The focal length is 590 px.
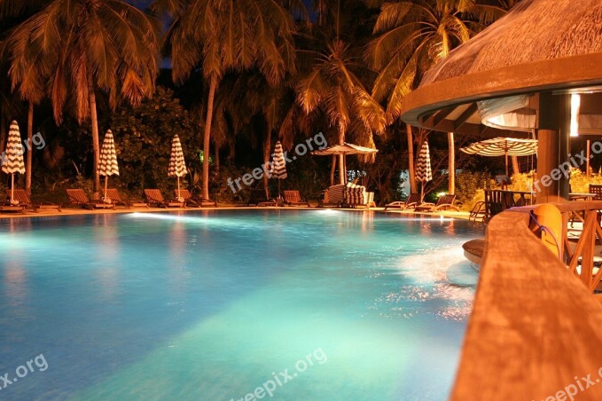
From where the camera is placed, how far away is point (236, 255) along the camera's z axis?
12.8 m

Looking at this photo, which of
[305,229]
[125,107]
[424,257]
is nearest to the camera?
[424,257]

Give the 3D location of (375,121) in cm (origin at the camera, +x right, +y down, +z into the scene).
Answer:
(350, -373, 2761)

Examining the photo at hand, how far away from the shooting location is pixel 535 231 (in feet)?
16.1

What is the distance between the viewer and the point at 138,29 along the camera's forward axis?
24.5 m

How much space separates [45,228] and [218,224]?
5242 millimetres

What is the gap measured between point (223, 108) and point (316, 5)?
278 inches

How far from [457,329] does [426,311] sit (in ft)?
2.87

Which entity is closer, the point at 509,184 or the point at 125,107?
the point at 509,184

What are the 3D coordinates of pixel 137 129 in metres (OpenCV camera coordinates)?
(-7.84, -3.39, 28.24)

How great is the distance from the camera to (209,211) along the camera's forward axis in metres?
25.3

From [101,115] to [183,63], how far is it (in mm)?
5243

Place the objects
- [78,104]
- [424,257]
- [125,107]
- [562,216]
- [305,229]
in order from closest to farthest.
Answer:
[562,216] < [424,257] < [305,229] < [78,104] < [125,107]

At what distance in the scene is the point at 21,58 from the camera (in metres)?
21.7

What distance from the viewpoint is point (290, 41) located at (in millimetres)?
29143

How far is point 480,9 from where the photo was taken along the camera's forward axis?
24534 millimetres

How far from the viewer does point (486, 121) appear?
1174cm

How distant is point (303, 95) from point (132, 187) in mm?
9576

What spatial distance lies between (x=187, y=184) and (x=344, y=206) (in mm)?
8332

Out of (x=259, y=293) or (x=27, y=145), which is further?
(x=27, y=145)

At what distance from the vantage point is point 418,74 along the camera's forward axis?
89.7ft

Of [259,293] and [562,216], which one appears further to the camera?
[259,293]

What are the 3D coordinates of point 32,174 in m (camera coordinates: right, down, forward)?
(-12.92, -1.26, 28.28)
